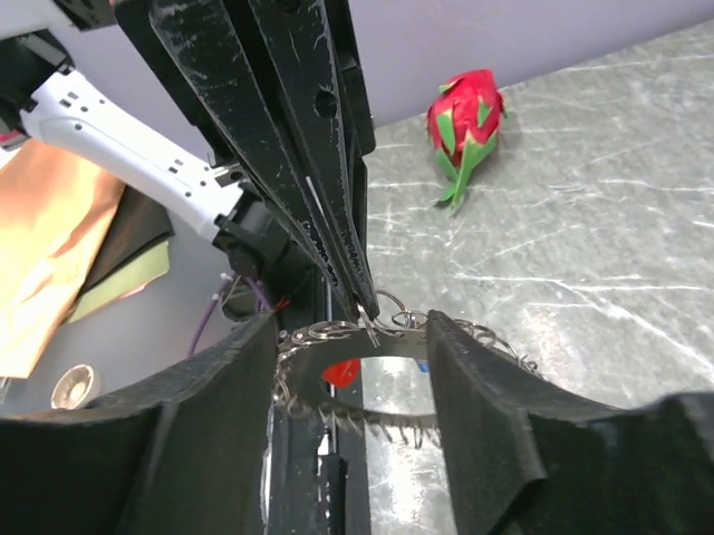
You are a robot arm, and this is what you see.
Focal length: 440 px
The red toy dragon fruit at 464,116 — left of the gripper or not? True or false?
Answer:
false
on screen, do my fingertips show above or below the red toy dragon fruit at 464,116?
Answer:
below
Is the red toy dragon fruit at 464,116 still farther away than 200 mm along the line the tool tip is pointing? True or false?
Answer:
true
